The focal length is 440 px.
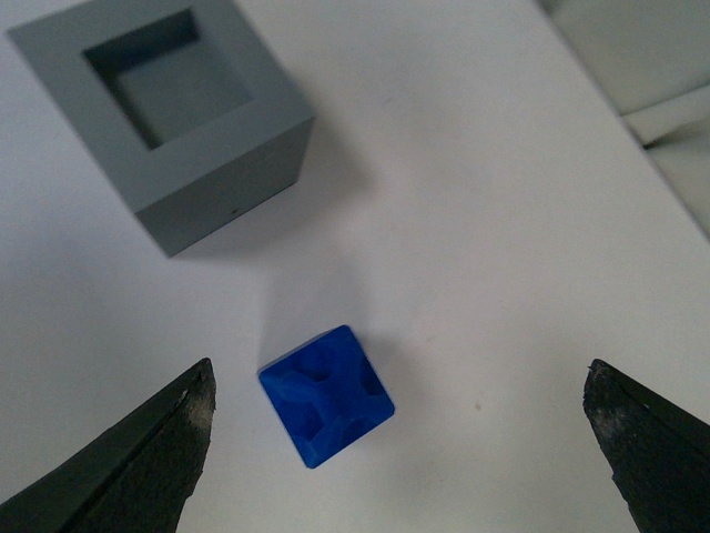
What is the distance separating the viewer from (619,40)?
31.3cm

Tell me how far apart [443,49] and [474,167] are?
0.10 metres

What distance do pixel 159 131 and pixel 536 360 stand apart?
0.26 m

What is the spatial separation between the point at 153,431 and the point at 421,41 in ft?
1.09

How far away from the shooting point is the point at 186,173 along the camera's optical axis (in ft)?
0.58

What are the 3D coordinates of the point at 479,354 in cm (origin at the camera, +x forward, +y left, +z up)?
(28.3, -8.0, -5.3)

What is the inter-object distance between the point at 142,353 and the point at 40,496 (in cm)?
18.8

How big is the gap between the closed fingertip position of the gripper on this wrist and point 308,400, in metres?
0.07

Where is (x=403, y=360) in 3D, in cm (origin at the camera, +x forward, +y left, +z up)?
(27.0, -2.9, -5.4)

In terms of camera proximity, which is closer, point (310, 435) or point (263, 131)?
point (310, 435)

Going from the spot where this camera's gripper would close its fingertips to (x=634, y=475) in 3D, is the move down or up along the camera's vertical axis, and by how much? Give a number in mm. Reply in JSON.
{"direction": "down", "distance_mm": 17}

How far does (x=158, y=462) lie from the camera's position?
0.248 ft

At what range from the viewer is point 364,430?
16.9 centimetres

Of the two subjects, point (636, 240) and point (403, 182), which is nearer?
point (403, 182)

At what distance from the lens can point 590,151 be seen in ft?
1.13

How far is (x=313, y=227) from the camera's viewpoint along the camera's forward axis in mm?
275

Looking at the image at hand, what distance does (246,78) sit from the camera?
194 mm

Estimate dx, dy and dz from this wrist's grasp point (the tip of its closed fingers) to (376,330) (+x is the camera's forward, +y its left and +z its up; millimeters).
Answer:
(170, -5, -13)

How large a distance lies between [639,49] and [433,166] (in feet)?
0.54

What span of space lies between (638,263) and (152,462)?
1.177 ft

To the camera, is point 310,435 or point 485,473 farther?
point 485,473

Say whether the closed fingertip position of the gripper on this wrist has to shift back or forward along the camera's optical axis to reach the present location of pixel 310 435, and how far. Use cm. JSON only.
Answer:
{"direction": "forward", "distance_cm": 6.5}

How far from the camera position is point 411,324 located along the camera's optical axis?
276mm

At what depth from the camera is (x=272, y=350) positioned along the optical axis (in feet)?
0.83

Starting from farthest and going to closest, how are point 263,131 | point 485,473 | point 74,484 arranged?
point 485,473 > point 263,131 > point 74,484

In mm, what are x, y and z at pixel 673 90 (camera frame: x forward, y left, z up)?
(299, -218, 124)

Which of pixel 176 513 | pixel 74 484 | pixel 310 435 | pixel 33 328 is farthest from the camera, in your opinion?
pixel 33 328
